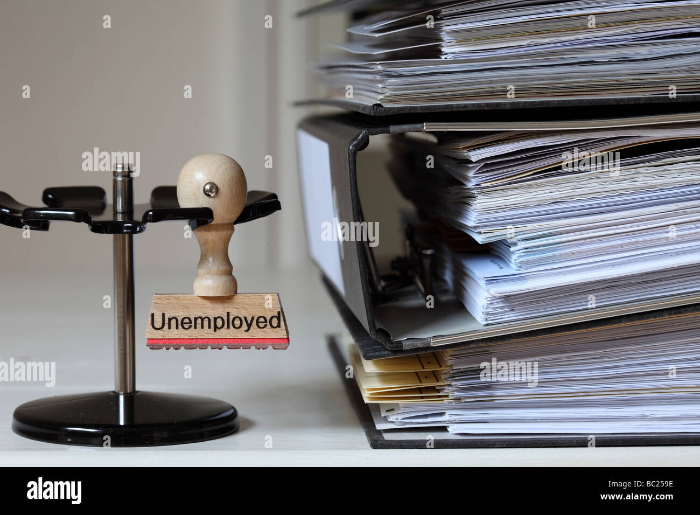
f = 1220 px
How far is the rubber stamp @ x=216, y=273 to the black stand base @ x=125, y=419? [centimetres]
7.7
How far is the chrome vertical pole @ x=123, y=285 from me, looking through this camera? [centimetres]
55.8
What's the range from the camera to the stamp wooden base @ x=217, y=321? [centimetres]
53.4
